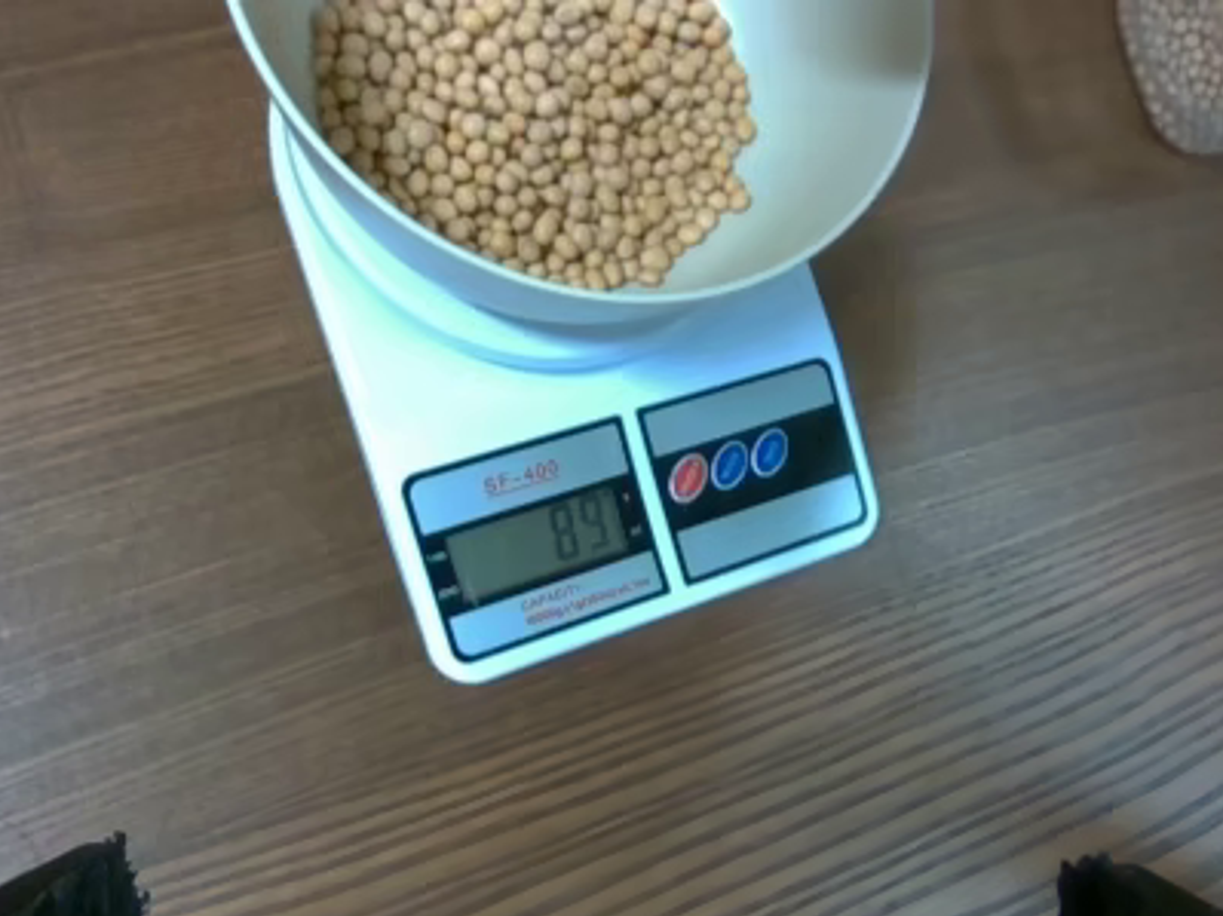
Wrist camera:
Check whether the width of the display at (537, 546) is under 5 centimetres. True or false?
true
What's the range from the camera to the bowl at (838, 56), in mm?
approx. 272 millimetres
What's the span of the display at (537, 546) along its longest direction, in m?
approx. 0.052 metres
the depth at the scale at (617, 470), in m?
approx. 0.297 metres
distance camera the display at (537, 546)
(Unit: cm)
approx. 29.1 centimetres
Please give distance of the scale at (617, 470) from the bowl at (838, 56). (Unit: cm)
approx. 13.0 centimetres
